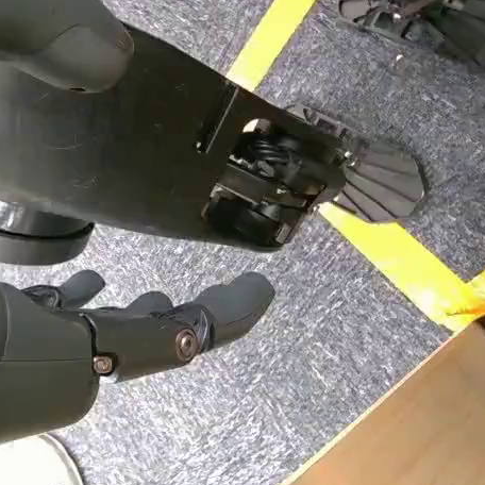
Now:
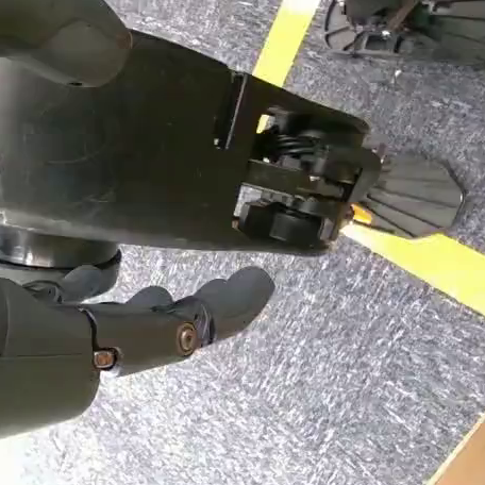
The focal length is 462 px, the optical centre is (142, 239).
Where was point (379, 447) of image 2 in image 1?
[297, 395]
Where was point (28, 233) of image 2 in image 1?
[10, 204]
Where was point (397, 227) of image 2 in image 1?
[359, 209]
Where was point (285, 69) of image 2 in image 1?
[293, 26]
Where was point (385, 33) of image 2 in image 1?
[396, 16]
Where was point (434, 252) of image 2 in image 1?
[386, 238]
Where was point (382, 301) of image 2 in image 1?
[330, 272]
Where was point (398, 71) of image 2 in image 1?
[400, 56]
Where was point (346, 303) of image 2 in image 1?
[298, 268]
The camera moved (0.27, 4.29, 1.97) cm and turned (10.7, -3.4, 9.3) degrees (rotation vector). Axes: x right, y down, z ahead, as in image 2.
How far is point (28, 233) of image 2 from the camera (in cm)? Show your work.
Same point in image 1: (10, 204)
Lens distortion: small
Without the rotation = (10, 204) rotated by (-10.7, 3.4, -9.3) degrees = (41, 310)
Disparity in y = 310 - 233 = 77 px
Pixels from centre = 310 - 239 = 71 px
Depth = (focal length * move down - pixels from centre * move ahead) / disparity = (462 * 4.29 - 71 * 1.97) / 77 = (1981.98 - 139.87) / 77 = 1842.11 / 77 = 23.9 cm
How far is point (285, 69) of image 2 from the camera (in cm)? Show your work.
Same point in image 1: (293, 26)
Lens distortion: small
Without the rotation = (293, 26) rotated by (-10.7, 3.4, -9.3) degrees = (284, 98)
Disparity in y = 98 - 69 = 29 px
Pixels from centre = 98 - 239 = -141 px
Depth = (focal length * move down - pixels from centre * move ahead) / disparity = (462 * 4.29 - (-141) * 1.97) / 29 = (1981.98 - (-277.77)) / 29 = 2259.75 / 29 = 77.9 cm
